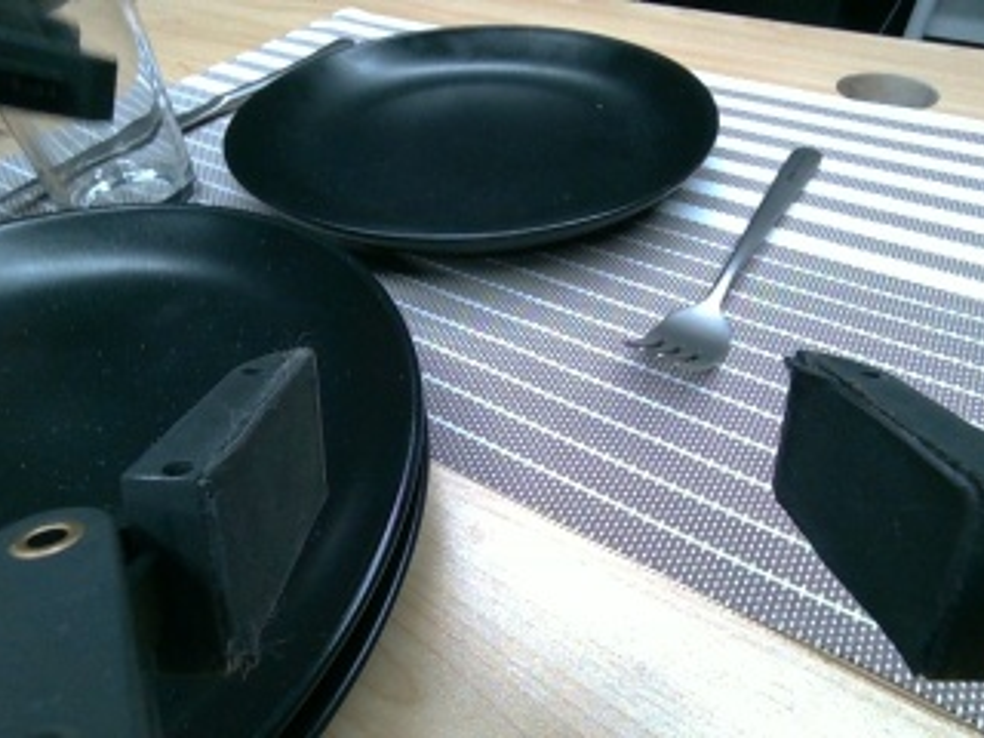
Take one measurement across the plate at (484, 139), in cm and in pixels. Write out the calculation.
True size ~ 20.2 cm
Edges: (226, 141), (711, 141)
Size in pixels = 711 - 226 = 485 px
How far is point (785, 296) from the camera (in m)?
0.233
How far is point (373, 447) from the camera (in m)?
0.159
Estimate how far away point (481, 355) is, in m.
0.219
